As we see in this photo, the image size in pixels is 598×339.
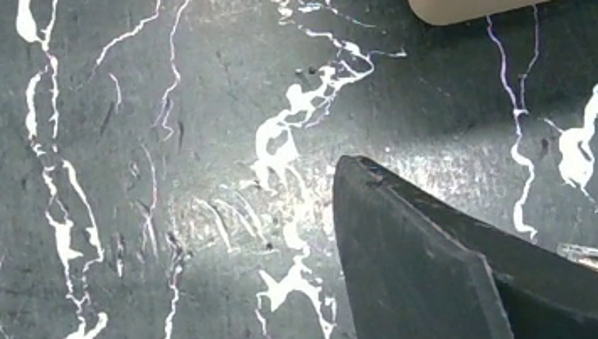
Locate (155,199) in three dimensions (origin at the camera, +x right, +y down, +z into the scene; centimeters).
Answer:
(-5.7, 1.2, 28.9)

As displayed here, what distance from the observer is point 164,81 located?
0.30 meters

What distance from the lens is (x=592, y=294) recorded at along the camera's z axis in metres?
0.08

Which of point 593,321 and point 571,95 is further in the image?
point 571,95

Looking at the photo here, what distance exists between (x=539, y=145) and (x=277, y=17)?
108 millimetres

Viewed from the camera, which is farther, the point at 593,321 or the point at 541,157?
the point at 541,157

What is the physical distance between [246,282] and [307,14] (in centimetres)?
10.8

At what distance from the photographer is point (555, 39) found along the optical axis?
28.9 cm

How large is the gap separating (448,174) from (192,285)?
104mm

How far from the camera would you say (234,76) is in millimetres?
295

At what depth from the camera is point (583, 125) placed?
284 mm

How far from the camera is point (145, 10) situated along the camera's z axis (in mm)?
302

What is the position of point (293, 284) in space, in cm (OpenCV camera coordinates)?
(-0.3, 4.2, 28.0)

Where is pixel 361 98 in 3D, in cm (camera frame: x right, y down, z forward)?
(2.3, -2.8, 29.0)

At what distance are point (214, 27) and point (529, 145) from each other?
0.416 feet

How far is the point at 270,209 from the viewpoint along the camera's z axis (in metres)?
0.28

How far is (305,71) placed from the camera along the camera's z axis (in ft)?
0.96

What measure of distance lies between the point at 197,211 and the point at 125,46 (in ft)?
0.25

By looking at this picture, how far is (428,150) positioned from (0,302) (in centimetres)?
17.8

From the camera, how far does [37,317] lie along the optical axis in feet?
0.93
